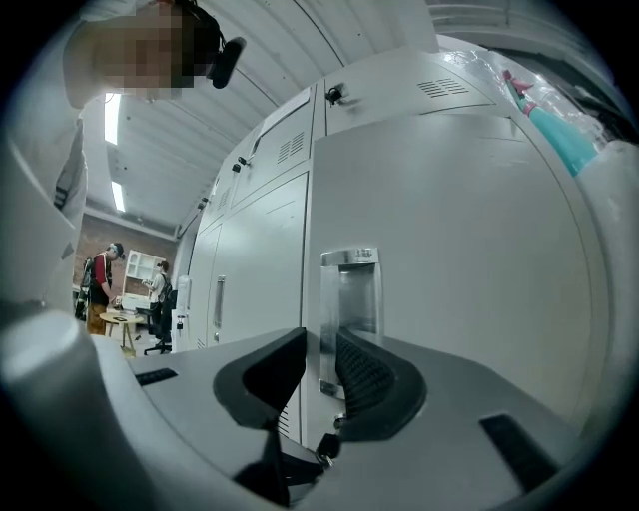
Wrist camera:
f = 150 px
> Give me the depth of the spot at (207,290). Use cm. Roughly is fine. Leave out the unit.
32
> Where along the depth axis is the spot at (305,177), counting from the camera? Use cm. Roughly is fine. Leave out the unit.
21
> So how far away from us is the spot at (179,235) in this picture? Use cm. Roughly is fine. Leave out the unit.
335
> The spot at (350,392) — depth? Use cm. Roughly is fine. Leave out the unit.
7
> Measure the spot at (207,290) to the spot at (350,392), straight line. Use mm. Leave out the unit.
391
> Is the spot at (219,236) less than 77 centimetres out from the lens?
Yes
